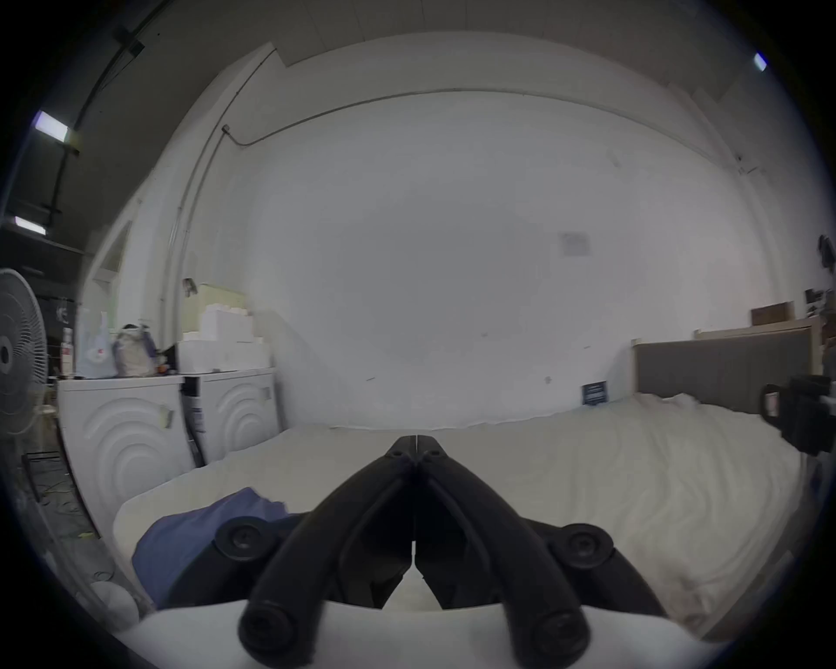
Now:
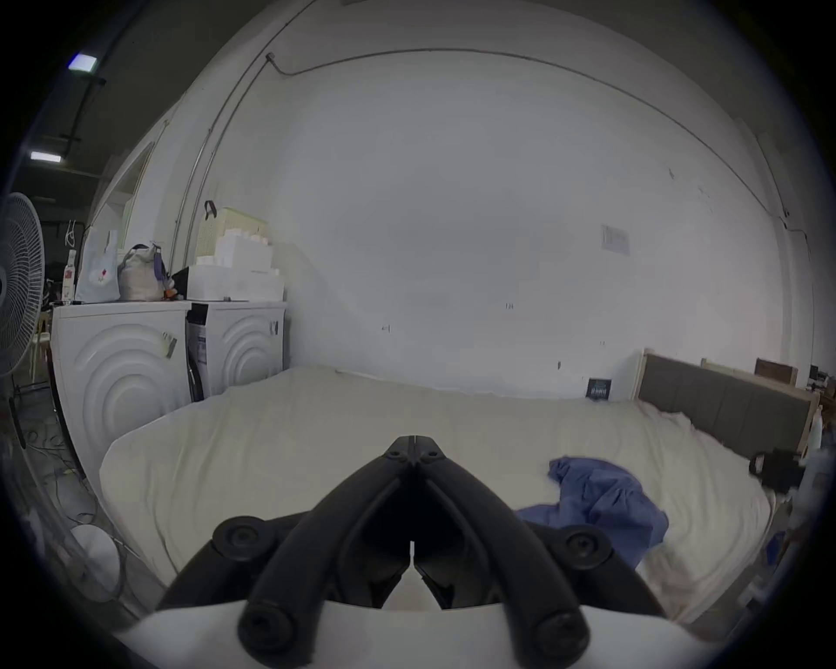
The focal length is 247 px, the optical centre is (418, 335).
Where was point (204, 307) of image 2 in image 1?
[196, 380]
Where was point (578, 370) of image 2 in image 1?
[569, 381]
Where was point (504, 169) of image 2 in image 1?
[455, 204]
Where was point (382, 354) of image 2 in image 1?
[372, 404]
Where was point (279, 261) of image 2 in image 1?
[263, 329]
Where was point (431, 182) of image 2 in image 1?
[389, 232]
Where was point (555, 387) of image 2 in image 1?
[548, 402]
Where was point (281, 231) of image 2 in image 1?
[260, 300]
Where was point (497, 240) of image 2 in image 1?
[460, 274]
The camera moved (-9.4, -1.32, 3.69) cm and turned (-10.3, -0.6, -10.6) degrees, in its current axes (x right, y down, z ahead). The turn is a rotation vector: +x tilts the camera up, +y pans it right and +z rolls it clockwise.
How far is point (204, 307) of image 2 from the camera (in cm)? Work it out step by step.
Match in image 1: (196, 380)
Lens distortion: too large to triangulate
Estimated depth ≈ 73.2 cm
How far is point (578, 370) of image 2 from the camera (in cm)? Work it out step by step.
Match in image 1: (569, 381)
Lens distortion: too large to triangulate
Estimated depth ≈ 121.8 cm
